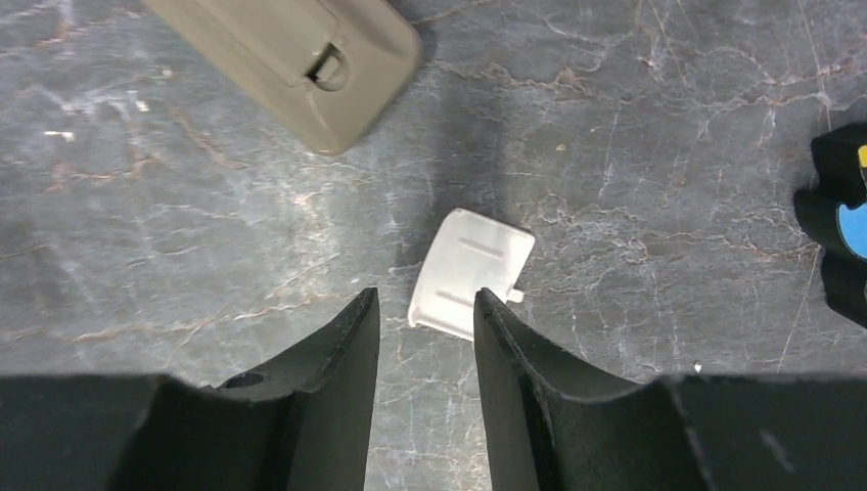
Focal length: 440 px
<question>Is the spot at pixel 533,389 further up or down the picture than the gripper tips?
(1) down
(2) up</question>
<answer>(1)</answer>
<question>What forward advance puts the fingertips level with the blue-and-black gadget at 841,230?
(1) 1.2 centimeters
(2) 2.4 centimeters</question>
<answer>(1)</answer>
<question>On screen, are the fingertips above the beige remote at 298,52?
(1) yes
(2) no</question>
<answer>(2)</answer>
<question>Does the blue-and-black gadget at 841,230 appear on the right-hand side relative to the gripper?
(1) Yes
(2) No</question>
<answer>(1)</answer>
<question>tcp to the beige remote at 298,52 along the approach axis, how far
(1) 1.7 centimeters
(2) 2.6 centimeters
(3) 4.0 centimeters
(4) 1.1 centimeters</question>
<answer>(3)</answer>
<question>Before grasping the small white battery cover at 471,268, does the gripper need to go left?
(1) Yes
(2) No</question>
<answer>(2)</answer>
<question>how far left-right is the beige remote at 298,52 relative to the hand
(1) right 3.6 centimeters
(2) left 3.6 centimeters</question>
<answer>(2)</answer>
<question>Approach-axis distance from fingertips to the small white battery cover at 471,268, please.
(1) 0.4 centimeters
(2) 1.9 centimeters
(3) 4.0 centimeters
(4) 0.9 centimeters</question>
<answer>(2)</answer>
